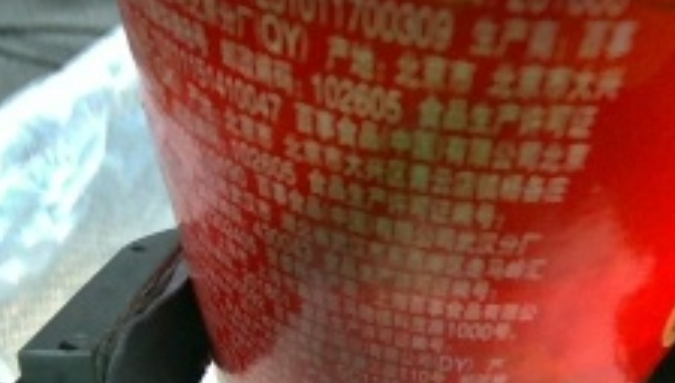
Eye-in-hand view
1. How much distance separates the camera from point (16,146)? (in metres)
0.163 m from the camera.
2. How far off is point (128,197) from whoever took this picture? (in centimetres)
Roughly 18.7 cm from the viewpoint.
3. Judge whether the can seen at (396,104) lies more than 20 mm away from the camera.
yes
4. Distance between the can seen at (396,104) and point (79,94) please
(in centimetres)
It comes to 15.0 cm.
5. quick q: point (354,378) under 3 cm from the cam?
no
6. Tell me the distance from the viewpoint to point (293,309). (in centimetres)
Approximately 5.9 cm.
